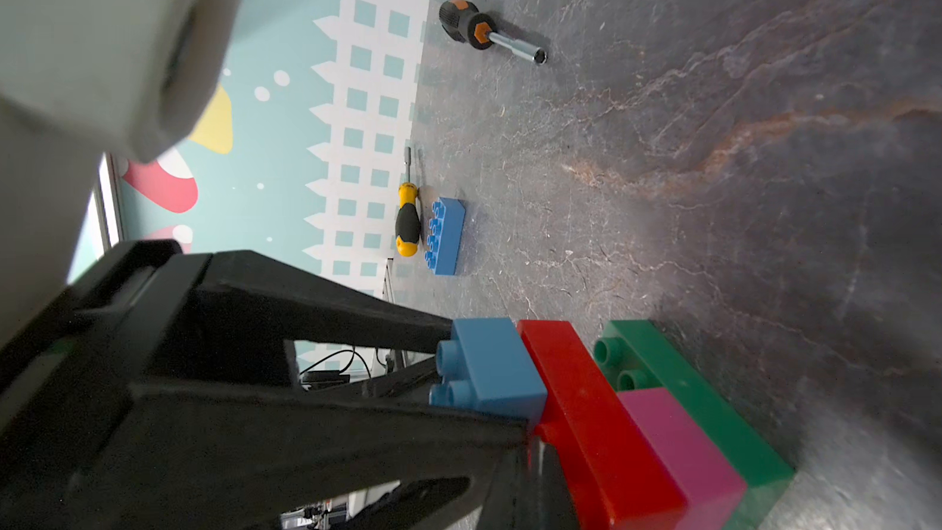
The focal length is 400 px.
Based on this photo, what's the distance between the black-and-orange nut driver at (x=472, y=25) and the small blue brick at (x=490, y=369)? Answer in m. Use a full sentence. Going straight from the black-and-orange nut driver to the small blue brick at (x=490, y=369) covers 0.293 m.
Based on this photo, what's the distance between the yellow screwdriver at (x=407, y=220) and the long blue brick at (x=444, y=235)? Answer in m. Use a full sentence. Going straight from the yellow screwdriver to the long blue brick at (x=444, y=235) covers 0.181 m.
Could you tell me the width of the small blue brick at (x=490, y=369)? Answer in m. Use a full sentence. A grasp on the small blue brick at (x=490, y=369) requires a jaw opening of about 0.030 m.
Tell me how far into the scene the small blue brick at (x=490, y=369) sits, measured from the camera. Answer in m. Use a full sentence. The small blue brick at (x=490, y=369) lies at roughly 0.107 m from the camera.
The yellow screwdriver vs the long blue brick at (x=444, y=235), which is nearer the lens? Use a full sentence. Looking at the yellow screwdriver and the long blue brick at (x=444, y=235), the camera sits closer to the long blue brick.
depth from camera for the black-and-orange nut driver
Answer in m. Use a full sentence. The estimated depth of the black-and-orange nut driver from the camera is 0.319 m.
